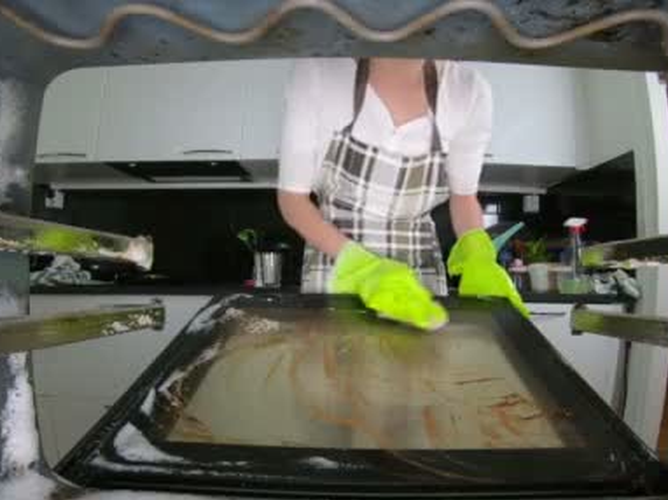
need distance the spray bottle @ 576,256 to the green rubber glove @ 387,287
A: 4 ft
B: 14 ft
C: 7 ft
A: 4 ft
Next: the spray bottle or the green rubber glove @ 387,287, which is closer to the camera?
A: the spray bottle
B: the green rubber glove
B: the green rubber glove
